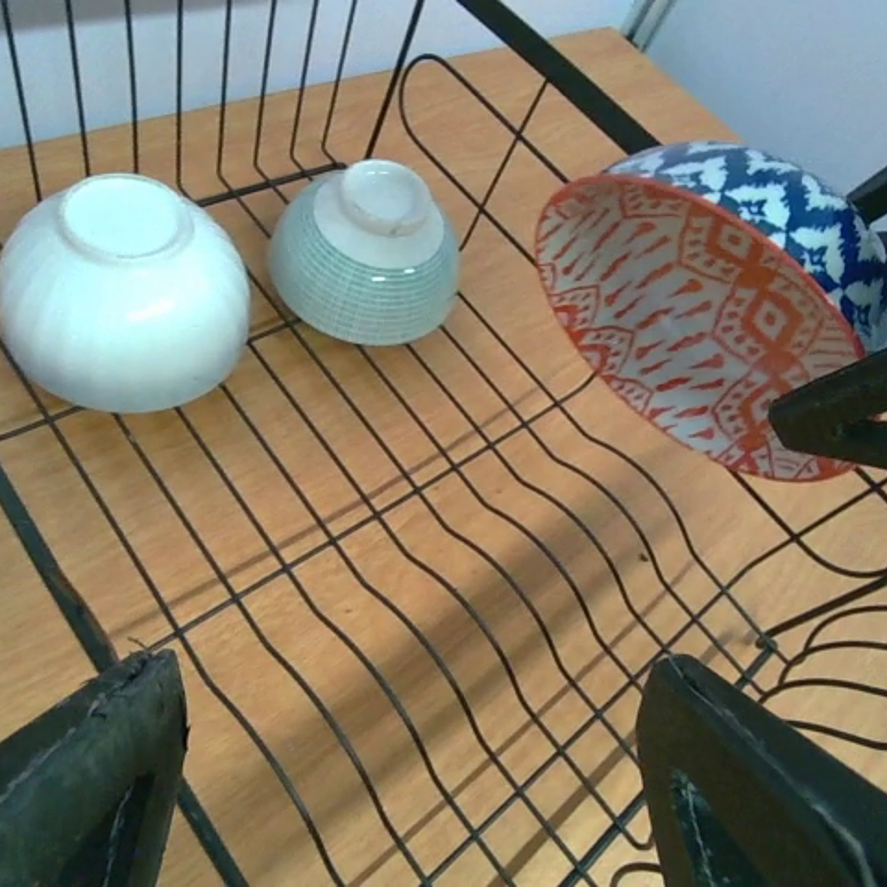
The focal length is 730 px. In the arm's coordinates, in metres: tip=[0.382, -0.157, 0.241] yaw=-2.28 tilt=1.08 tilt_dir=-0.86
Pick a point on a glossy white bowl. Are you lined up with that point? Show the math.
Glossy white bowl: at (122, 281)
Where the gripper would land if lowered vertically: (246, 850)
Offset right in the picture ~ -0.087 m
Offset up in the picture ~ 0.198 m
Picture right, in the arm's axes = (cos(yaw), sin(yaw)) = (cos(-2.28), sin(-2.28)) = (-0.651, -0.759)
Picture up, in the arm's axes = (-sin(yaw), cos(yaw)) = (0.759, -0.651)
Move = offset right * picture right + offset up * picture up = -0.087 * (-0.651, -0.759) + 0.198 * (0.759, -0.651) = (0.207, -0.063) m
Goal = tip + move = (0.382, -0.157) + (0.207, -0.063) = (0.589, -0.220) m
Length of the move = sqrt(0.207**2 + (-0.063)**2) = 0.216 m
Lined up (within 0.02 m)? 0.216 >= 0.02, so no
